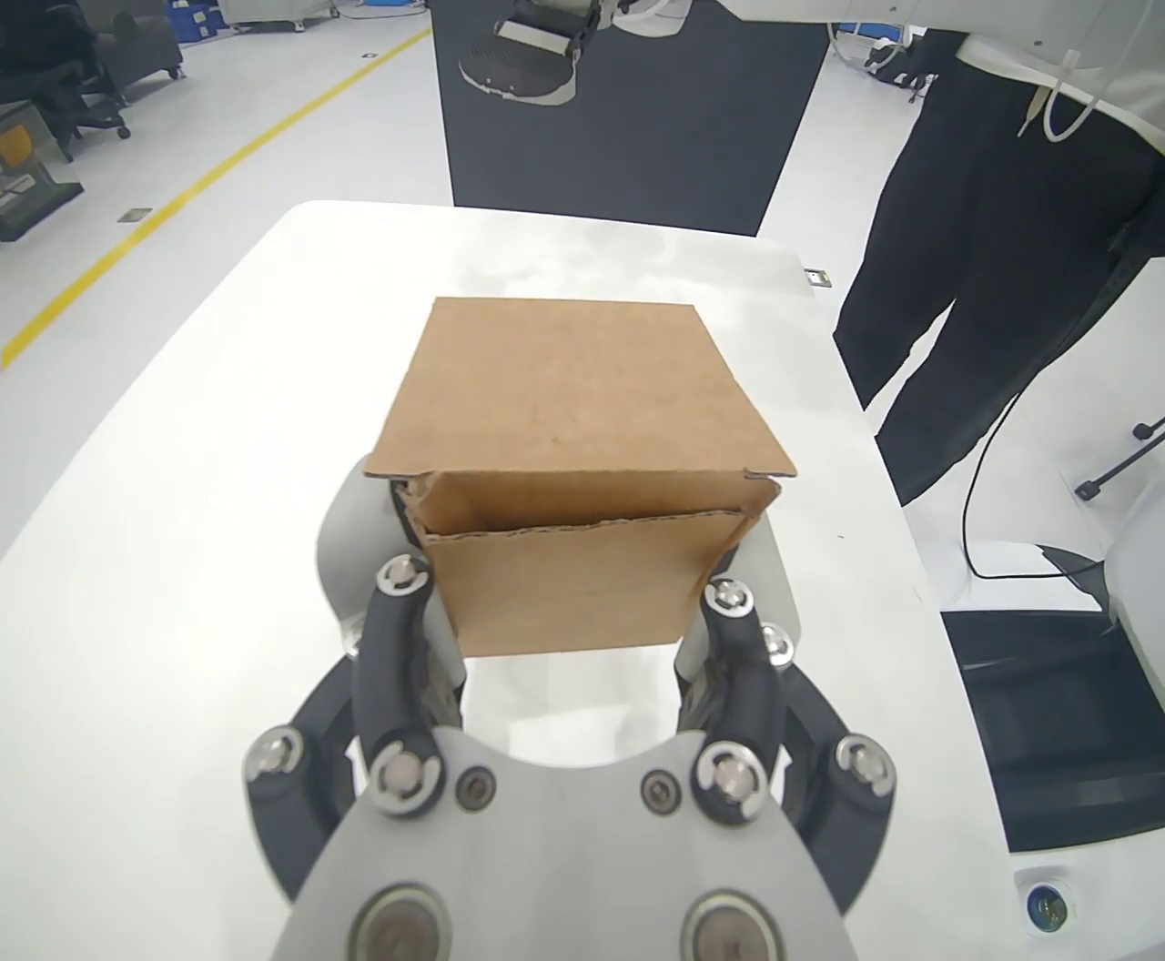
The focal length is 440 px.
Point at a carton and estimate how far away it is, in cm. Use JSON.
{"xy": [565, 400], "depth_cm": 10.1}
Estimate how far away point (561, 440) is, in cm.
9.1
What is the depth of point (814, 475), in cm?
31.6
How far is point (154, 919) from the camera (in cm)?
16.6
